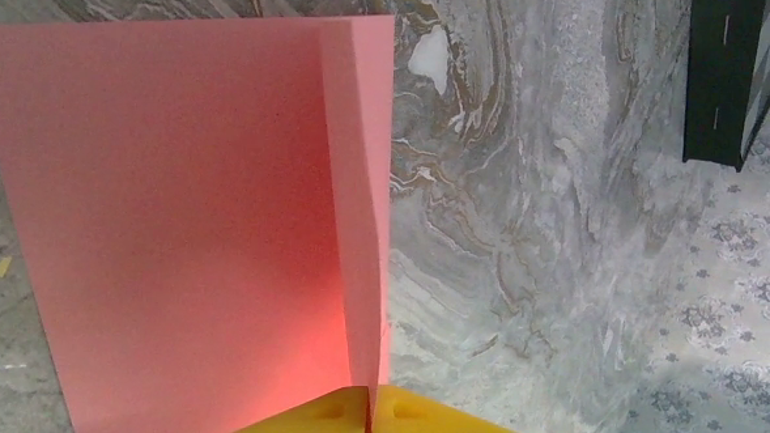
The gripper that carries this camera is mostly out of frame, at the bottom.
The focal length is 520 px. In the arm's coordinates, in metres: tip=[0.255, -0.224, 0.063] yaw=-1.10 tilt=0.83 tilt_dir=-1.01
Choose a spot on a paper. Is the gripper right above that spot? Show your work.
Paper: at (204, 247)
Where the gripper would land: (226, 321)
Error right in the image: about -0.003 m
Error up in the image: about 0.021 m
Image right, in the arm's axes = (cos(yaw), sin(yaw)) = (cos(-1.10), sin(-1.10)) = (0.454, -0.891)
Image up, in the arm's axes = (-sin(yaw), cos(yaw)) = (0.891, 0.454)
Move = error right * image right + error up * image up = -0.003 * (0.454, -0.891) + 0.021 * (0.891, 0.454) = (0.017, 0.012) m
Goal = tip + move = (0.255, -0.224) + (0.017, 0.012) = (0.272, -0.212) m
Length of the move = sqrt(0.017^2 + 0.012^2) = 0.021 m
Lined up (within 0.02 m)? 0.021 >= 0.02, so no
